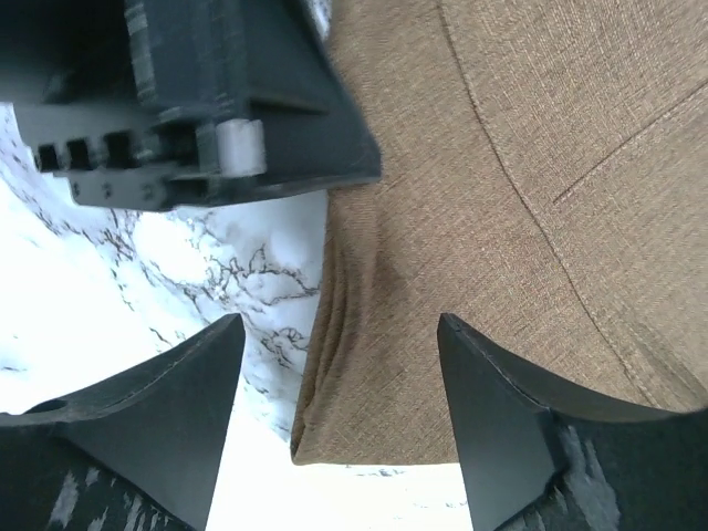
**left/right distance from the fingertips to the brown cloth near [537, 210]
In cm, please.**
My estimate is 8.7cm to the right.

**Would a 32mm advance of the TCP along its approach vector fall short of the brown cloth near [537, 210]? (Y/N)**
Y

